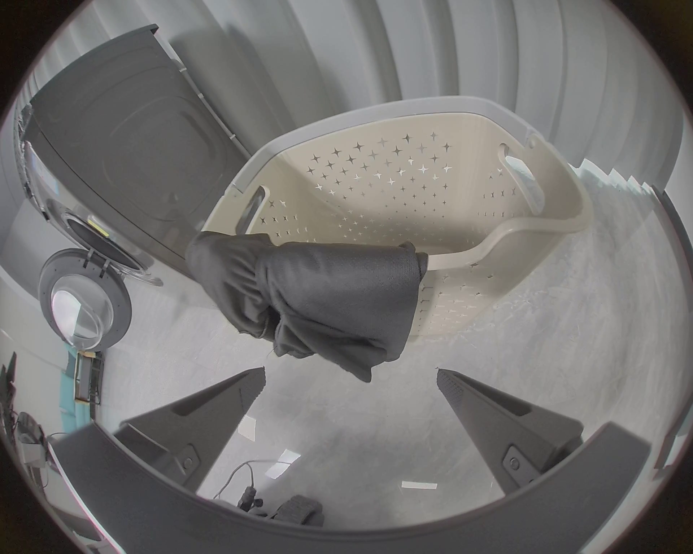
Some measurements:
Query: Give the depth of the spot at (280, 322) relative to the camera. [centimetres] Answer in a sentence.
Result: The spot at (280, 322) lies at roughly 16.3 centimetres from the camera.
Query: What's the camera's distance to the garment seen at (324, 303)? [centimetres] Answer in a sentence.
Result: From the viewpoint of this photo, the garment seen at (324, 303) is 14.6 centimetres away.
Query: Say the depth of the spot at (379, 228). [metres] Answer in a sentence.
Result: In this image, the depth of the spot at (379, 228) is roughly 0.447 metres.
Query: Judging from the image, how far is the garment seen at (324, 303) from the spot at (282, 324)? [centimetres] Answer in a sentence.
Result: As the crow flies, the garment seen at (324, 303) to the spot at (282, 324) is 4.7 centimetres.
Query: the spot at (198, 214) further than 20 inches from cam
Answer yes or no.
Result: no
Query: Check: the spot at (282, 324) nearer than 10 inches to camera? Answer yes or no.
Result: yes
